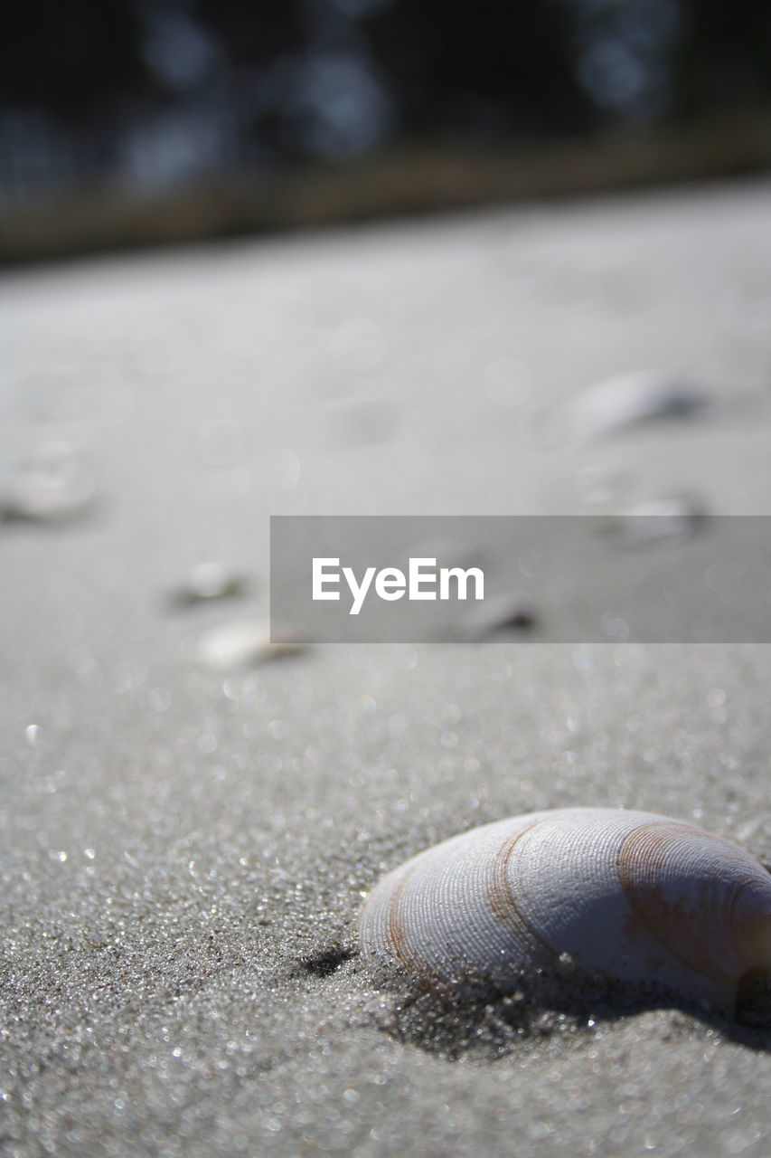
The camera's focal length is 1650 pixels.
Operator: Looking at this photo, what's the depth of the spot at (683, 953)? Use a full sentence.
Robot: The distance between the lens and the spot at (683, 953) is 14.3 inches.
Operator: I'd like the distance from the camera to the seashell at pixel (634, 402). Use a full sentence.
Robot: From where the picture was taken, the seashell at pixel (634, 402) is about 26.2 inches away.
Operator: The spot at (77, 764) is how far from the camera? Use a full sentence.
Robot: The distance from the camera to the spot at (77, 764) is 18.0 inches.
Operator: Give me the depth of the spot at (224, 783). Use a full sentence.
Robot: In this image, the depth of the spot at (224, 783) is roughly 17.5 inches.
Operator: What's the camera depth reading for the spot at (602, 698)? Use a full sentence.
Robot: Relative to the camera, the spot at (602, 698) sits at a depth of 18.5 inches.
